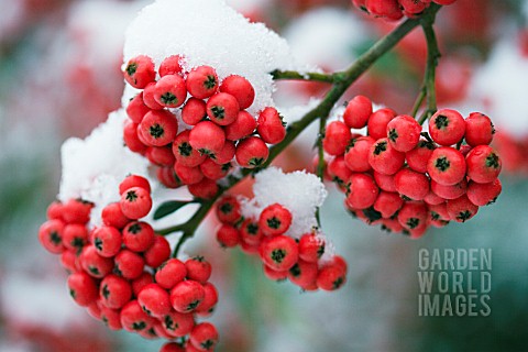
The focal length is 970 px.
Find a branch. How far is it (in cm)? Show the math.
Location: (307, 118)
Endpoints: (173, 252), (435, 6)
Apparent span = √((435 - 173)² + (252 - 6)²) = 359 px
True span ≈ 7.7 cm
Depth = focal length × true span / apparent span = 970 × 7.7 / 359 = 20.8 cm
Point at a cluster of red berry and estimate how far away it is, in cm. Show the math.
Location: (411, 166)
Endpoints: (326, 151), (499, 182)
Apparent span = √((499 - 326)² + (182 - 151)²) = 176 px
True span ≈ 3.3 cm
Depth = focal length × true span / apparent span = 970 × 3.3 / 176 = 18.2 cm
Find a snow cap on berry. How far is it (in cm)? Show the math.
Location: (288, 197)
Endpoints: (253, 190), (321, 204)
Apparent span = √((321 - 253)² + (204 - 190)²) = 69 px
True span ≈ 1.5 cm
Depth = focal length × true span / apparent span = 970 × 1.5 / 69 = 21.1 cm
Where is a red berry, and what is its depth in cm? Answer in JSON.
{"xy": [447, 166], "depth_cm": 17.5}
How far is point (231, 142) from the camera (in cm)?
18.6
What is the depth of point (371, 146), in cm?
18.7
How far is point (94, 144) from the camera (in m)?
0.222
